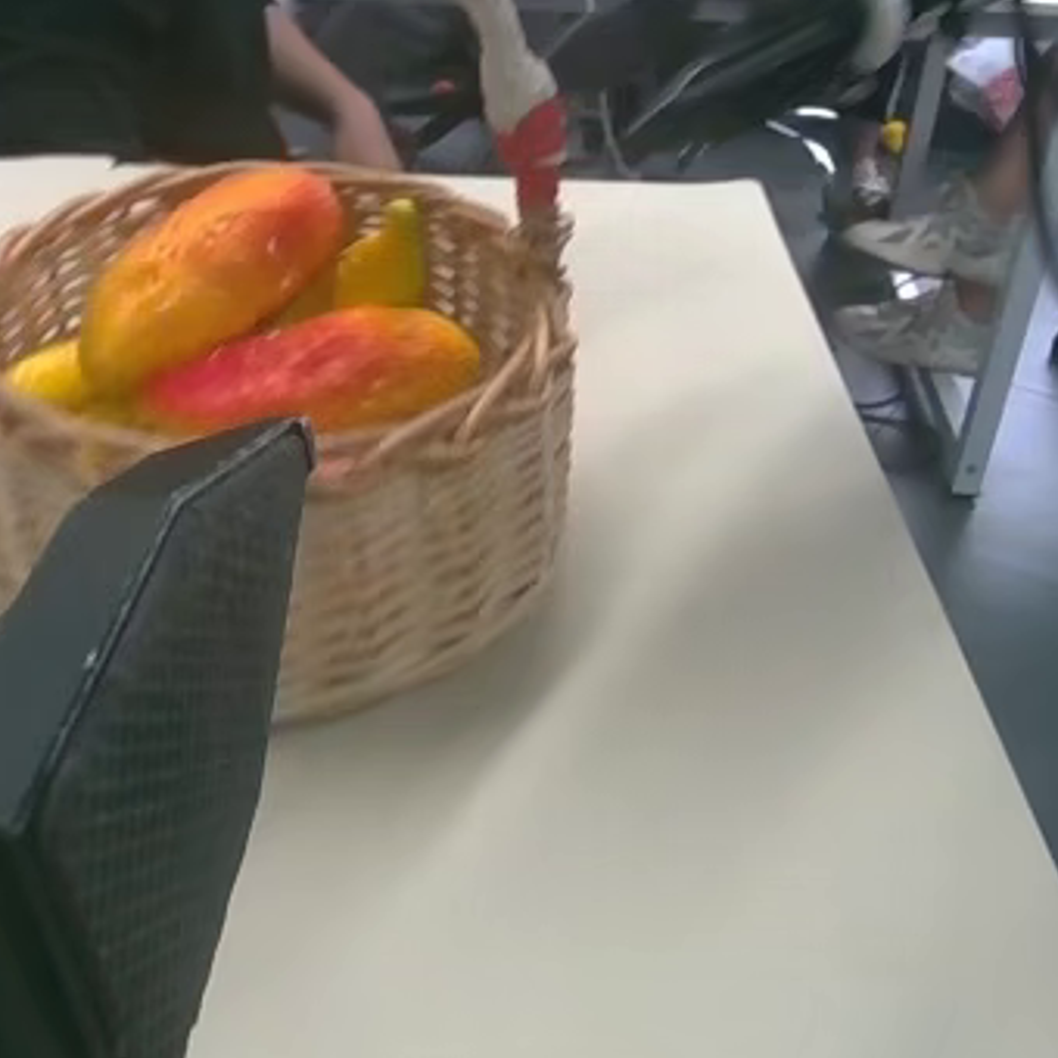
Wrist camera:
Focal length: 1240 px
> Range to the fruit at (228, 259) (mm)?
Estimated at 400 mm.
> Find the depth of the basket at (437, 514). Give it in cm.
Roughly 34.4 cm.
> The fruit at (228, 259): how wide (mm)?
Around 49 mm, I'd say.
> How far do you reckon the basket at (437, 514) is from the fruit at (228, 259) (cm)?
Around 12.0 cm, point to point.
